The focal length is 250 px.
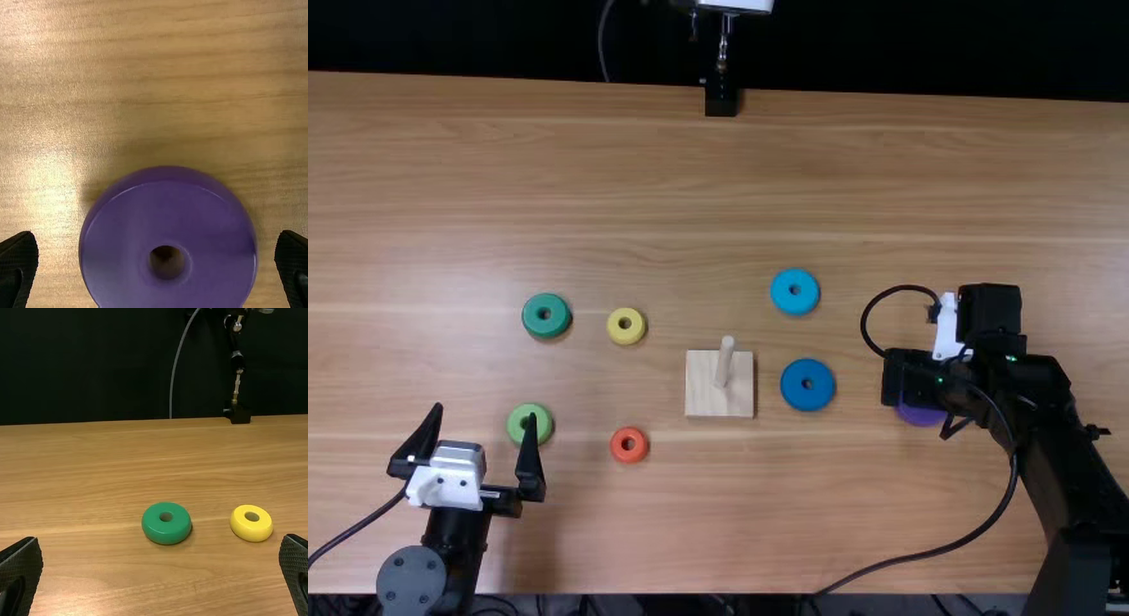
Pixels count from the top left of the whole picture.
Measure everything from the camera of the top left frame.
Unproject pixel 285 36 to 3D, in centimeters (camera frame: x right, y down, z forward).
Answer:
(5.6, -5.0, 10.5)

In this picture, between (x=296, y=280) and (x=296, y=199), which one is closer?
(x=296, y=280)

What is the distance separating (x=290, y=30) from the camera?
104 mm

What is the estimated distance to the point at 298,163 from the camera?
0.113m

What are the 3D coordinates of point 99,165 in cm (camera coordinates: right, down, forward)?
(-2.6, 0.6, 11.9)

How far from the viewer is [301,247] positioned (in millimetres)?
77

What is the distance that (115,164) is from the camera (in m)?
0.119

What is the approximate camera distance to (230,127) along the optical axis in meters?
0.113

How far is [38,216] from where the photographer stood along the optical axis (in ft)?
0.411

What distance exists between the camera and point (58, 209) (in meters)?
0.124

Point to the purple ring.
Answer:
(168, 240)

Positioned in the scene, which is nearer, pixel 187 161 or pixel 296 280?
pixel 296 280

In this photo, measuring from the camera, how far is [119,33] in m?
0.109

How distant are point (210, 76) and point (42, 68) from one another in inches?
2.99

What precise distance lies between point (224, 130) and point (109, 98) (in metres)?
0.054

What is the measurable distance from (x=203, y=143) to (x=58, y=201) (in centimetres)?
7.6

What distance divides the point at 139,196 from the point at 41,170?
2.16 inches
